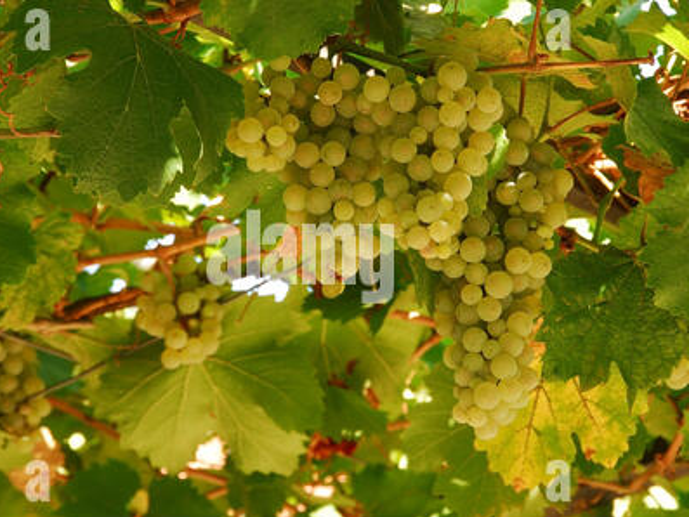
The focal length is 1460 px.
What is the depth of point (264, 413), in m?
1.236
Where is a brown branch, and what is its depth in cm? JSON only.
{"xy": [566, 66], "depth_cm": 78.8}
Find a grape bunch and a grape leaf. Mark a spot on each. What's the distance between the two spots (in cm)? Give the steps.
Grape bunch: pixel (502, 285), depth ≈ 79.5 cm
Grape leaf: pixel (221, 396), depth ≈ 124.1 cm
Gap across the image ≈ 20.2 cm
Depth gap = 124.1 − 79.5 = 44.6 cm
Total distance = √(gap across the image² + depth gap²) = √(20.2² + 44.6²) = 49.0 cm
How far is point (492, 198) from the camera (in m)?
0.818
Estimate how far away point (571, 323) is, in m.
0.830
